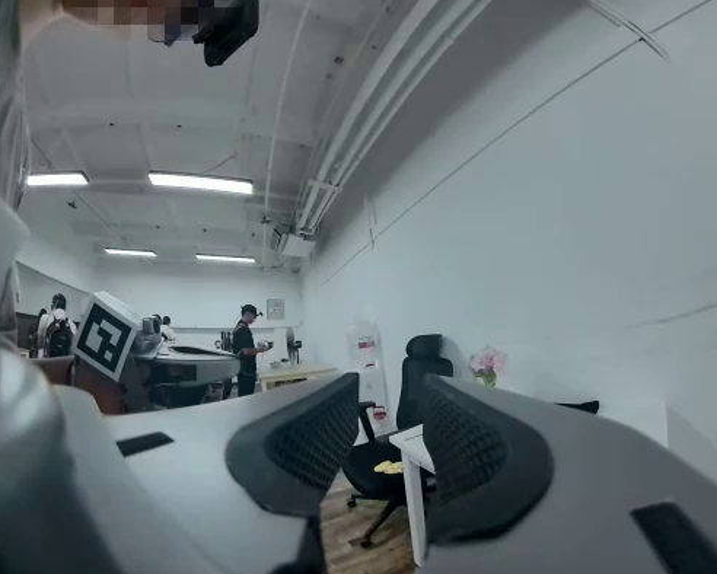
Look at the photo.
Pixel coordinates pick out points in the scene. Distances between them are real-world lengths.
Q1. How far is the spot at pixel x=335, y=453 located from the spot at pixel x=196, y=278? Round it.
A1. I'd say 7.1 m.

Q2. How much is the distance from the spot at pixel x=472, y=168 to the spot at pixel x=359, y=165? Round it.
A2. Around 2.0 m, point to point.

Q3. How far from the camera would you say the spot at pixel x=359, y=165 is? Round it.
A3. I'd estimate 2.7 m.

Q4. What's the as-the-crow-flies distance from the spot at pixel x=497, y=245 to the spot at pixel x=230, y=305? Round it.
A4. The distance is about 6.5 m.

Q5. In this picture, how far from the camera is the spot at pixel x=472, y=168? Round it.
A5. Looks like 1.1 m.

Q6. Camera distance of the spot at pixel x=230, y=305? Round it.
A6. Looks like 5.8 m.

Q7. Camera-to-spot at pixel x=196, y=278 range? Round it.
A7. Estimated at 5.5 m.

